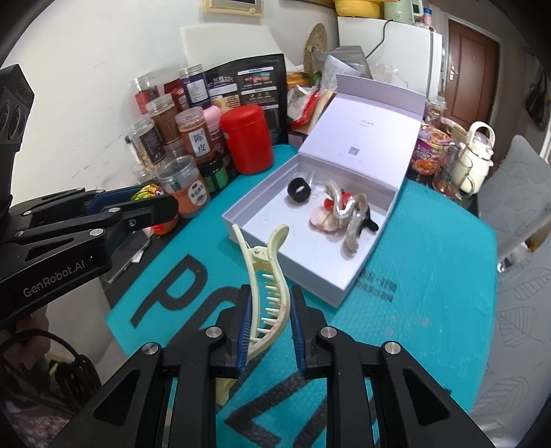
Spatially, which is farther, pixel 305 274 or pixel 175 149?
pixel 175 149

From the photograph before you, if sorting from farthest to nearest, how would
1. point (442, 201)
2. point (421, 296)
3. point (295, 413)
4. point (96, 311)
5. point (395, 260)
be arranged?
point (96, 311), point (442, 201), point (395, 260), point (421, 296), point (295, 413)

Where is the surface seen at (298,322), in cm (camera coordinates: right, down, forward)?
(1.2, 3.8, 8.6)

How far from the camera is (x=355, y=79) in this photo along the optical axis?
367mm

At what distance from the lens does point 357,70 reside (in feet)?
1.460

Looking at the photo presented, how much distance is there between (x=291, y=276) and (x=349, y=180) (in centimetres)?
22.1

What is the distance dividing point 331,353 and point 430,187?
0.531 meters

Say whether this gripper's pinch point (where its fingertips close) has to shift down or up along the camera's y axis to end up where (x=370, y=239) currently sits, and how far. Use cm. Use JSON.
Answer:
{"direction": "up", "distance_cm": 3.0}

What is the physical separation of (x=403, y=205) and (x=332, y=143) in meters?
0.194

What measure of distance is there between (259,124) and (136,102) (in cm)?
30.6

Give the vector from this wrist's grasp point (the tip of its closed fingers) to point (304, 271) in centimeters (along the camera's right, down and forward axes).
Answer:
(4.3, 1.0, 13.9)

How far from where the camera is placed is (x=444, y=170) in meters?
0.338

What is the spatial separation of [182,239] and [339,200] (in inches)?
11.98

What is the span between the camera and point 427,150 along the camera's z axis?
1.235 feet

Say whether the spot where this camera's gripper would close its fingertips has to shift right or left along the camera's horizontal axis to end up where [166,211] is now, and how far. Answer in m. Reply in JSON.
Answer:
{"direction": "left", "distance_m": 0.069}

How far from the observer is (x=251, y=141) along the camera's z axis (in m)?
0.429

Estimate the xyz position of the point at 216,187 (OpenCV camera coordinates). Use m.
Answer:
(-0.126, -0.109, 0.467)

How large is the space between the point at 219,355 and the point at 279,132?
54.8 centimetres

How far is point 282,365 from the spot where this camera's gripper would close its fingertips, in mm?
171

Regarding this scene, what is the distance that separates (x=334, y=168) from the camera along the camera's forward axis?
0.389 meters

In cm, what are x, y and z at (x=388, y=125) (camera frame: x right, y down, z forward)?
(24.9, -23.1, 35.5)

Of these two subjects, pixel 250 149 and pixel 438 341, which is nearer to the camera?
pixel 438 341

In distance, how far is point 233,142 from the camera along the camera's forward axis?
16.96 inches

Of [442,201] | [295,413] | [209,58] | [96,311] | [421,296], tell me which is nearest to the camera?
[295,413]

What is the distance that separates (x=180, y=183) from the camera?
0.369m

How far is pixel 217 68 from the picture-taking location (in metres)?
0.391

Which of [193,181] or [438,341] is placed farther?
[193,181]
